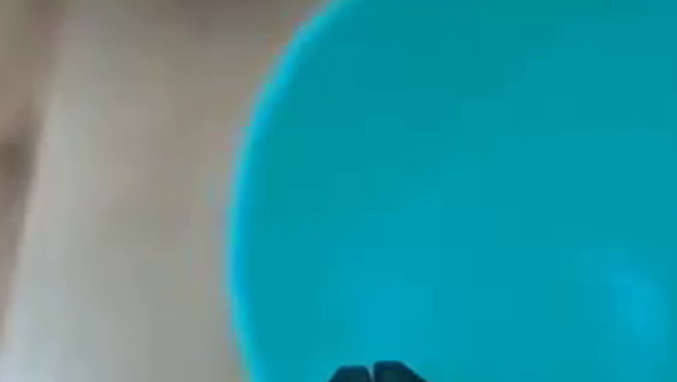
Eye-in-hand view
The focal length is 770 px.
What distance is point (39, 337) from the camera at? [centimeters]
19.4 cm
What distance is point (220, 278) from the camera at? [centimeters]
21.0 cm
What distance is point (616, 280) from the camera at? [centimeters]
21.6 cm
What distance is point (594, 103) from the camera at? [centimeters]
20.3 cm
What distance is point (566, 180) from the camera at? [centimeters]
21.3 cm
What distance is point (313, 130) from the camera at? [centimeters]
16.6 cm
